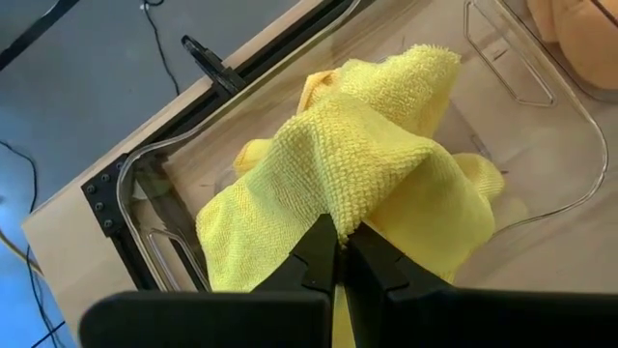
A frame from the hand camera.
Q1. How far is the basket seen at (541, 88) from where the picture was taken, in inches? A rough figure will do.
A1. 10

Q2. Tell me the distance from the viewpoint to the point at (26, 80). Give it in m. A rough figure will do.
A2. 1.42

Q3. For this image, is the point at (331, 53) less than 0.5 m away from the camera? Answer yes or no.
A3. Yes.

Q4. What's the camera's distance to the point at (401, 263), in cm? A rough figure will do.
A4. 7

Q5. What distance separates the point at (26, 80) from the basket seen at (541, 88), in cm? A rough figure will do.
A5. 194

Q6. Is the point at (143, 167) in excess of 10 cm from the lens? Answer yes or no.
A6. Yes.

